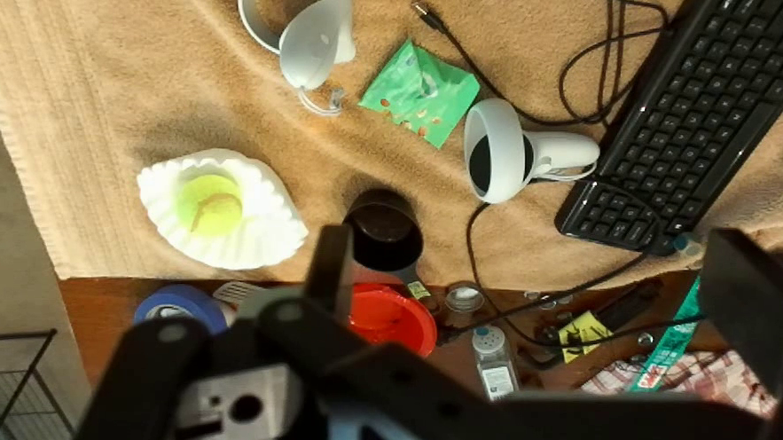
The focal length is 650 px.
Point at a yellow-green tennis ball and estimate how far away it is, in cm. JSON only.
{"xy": [208, 200], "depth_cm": 62.0}
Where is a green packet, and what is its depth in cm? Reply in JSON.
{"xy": [421, 90], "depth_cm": 57.5}
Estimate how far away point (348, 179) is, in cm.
66.2
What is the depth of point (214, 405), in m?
0.11
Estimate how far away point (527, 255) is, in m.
0.71
